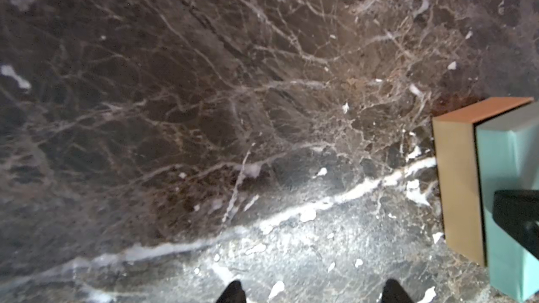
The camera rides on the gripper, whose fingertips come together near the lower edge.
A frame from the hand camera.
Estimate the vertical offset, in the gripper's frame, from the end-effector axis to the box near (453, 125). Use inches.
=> 1 up
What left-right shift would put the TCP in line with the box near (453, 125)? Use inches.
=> 3 right
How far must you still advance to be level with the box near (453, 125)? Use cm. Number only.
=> 7
